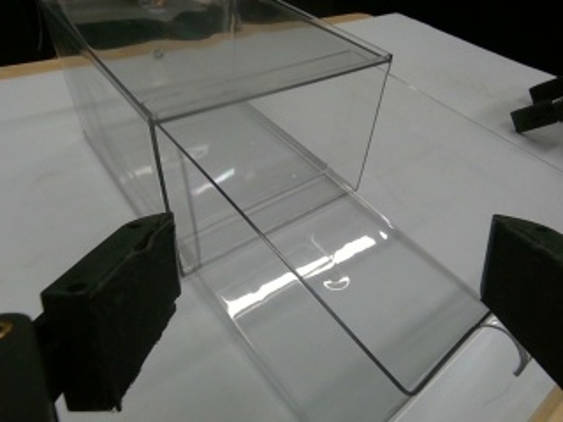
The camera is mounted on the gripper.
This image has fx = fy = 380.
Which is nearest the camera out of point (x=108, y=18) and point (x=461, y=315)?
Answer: Point (x=461, y=315)
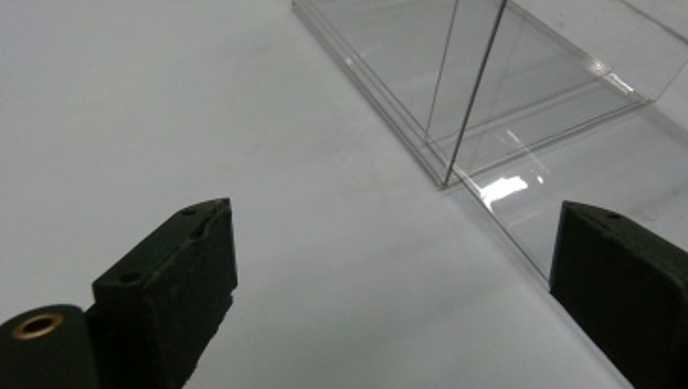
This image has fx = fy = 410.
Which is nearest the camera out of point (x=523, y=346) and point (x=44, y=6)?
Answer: Point (x=523, y=346)
